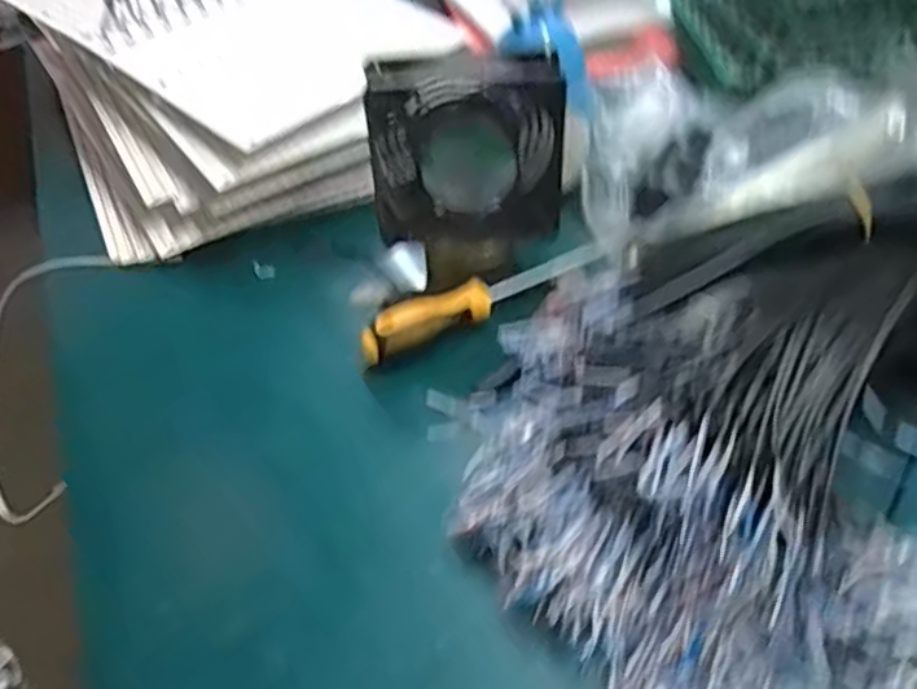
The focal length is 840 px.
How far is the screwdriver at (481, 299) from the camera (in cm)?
55.0
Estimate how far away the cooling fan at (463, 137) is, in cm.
53.8
